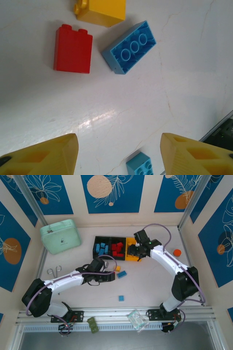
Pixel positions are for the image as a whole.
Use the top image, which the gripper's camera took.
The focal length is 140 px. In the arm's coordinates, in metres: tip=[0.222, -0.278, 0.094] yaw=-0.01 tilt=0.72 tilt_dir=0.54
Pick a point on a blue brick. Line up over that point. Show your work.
Blue brick: pixel (129, 47)
Where the gripper would land: (76, 114)
Offset right in the picture ≈ 0.053 m
Offset up in the picture ≈ 0.072 m
Picture right, in the arm's axes = (cos(yaw), sin(yaw)) = (cos(-0.01), sin(-0.01)) = (1.000, -0.010)
Picture up, in the arm's axes = (-sin(yaw), cos(yaw)) = (0.010, 1.000)
Move = offset right * picture right + offset up * picture up = 0.053 * (1.000, -0.010) + 0.072 * (0.010, 1.000) = (0.054, 0.071) m
New position = tip + move = (0.222, -0.278) + (0.054, 0.071) = (0.276, -0.207) m
Length of the move = sqrt(0.054^2 + 0.071^2) = 0.089 m
Lined up before the move (within 0.02 m)? 0.089 >= 0.02, so no
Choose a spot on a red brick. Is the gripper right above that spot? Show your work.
Red brick: pixel (72, 50)
Where the gripper would land: (76, 114)
Offset right in the picture ≈ -0.008 m
Offset up in the picture ≈ 0.065 m
Picture right, in the arm's axes = (cos(yaw), sin(yaw)) = (cos(-0.01), sin(-0.01)) = (1.000, -0.010)
Picture up, in the arm's axes = (-sin(yaw), cos(yaw)) = (0.010, 1.000)
Move = offset right * picture right + offset up * picture up = -0.008 * (1.000, -0.010) + 0.065 * (0.010, 1.000) = (-0.007, 0.065) m
New position = tip + move = (0.222, -0.278) + (-0.007, 0.065) = (0.215, -0.213) m
Length of the move = sqrt((-0.007)^2 + 0.065^2) = 0.065 m
Lined up (within 0.02 m)? 0.065 >= 0.02, so no
